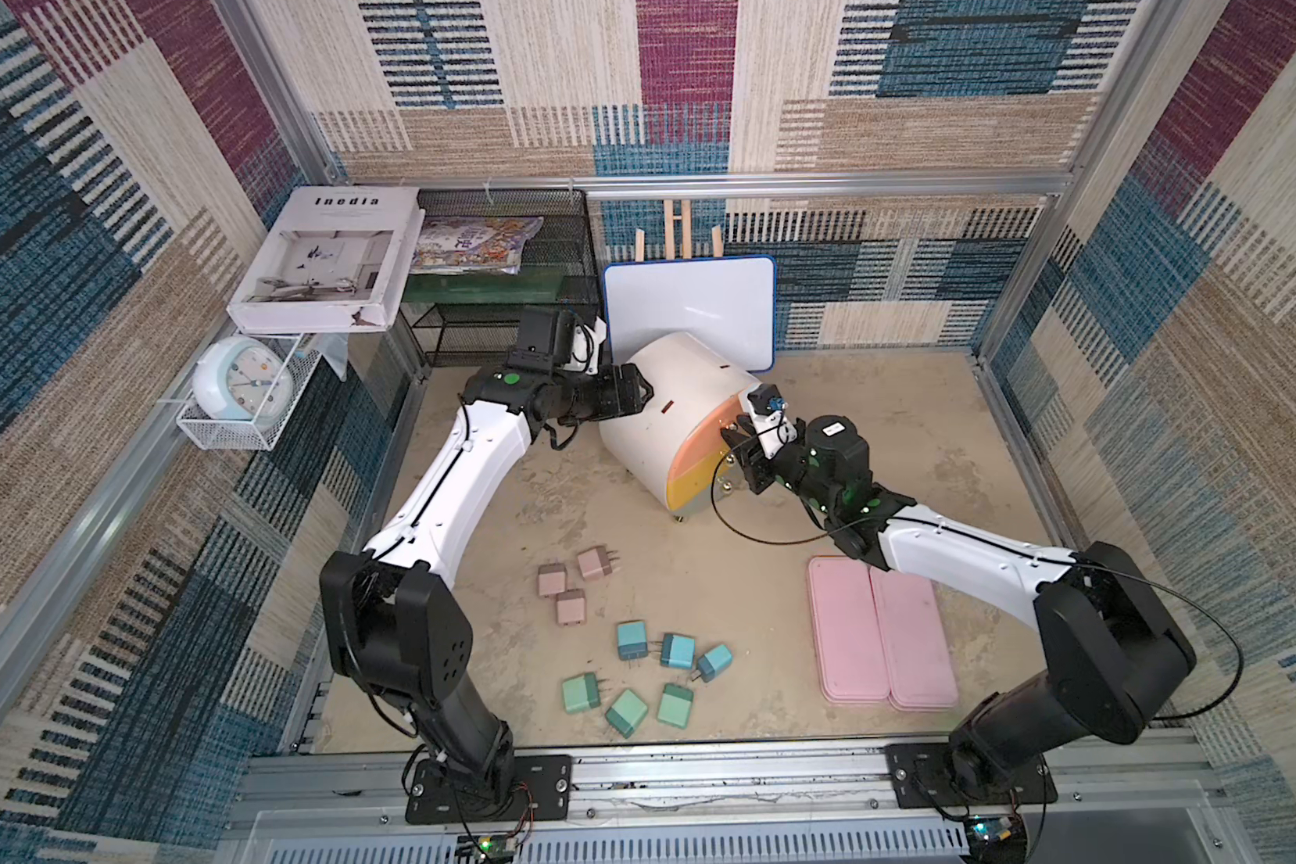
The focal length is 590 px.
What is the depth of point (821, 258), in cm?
110.4
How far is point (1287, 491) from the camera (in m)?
0.650
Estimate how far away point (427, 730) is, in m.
0.548
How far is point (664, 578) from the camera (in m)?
0.956
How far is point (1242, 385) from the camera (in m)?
0.698
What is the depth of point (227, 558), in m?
0.748
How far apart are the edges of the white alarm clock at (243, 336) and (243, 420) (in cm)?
9.4
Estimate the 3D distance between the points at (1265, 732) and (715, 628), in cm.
65.7
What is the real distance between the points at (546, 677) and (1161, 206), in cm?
106.8
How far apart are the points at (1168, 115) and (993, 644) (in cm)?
76.7
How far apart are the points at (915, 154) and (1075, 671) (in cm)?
78.9
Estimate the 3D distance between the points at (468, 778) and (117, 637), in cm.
38.0
